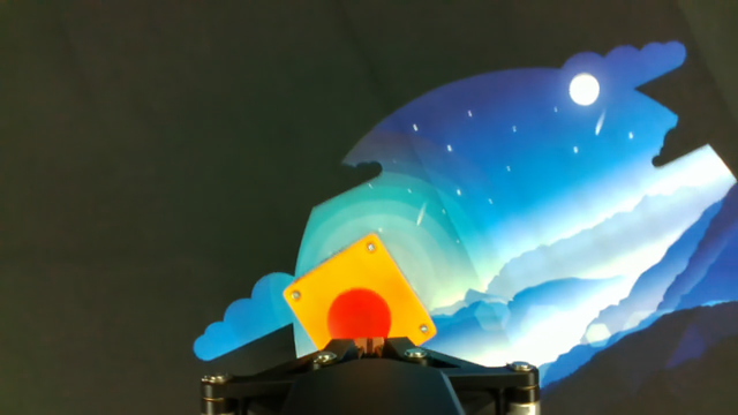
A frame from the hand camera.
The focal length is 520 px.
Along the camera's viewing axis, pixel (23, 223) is 15.4 inches out.
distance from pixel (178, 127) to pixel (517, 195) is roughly 10.1 inches
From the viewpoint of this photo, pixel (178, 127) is 15.3 inches away.
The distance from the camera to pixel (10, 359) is 15.6 inches.
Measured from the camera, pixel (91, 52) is 15.3 inches away.
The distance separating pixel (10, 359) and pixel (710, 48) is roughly 22.6 inches.
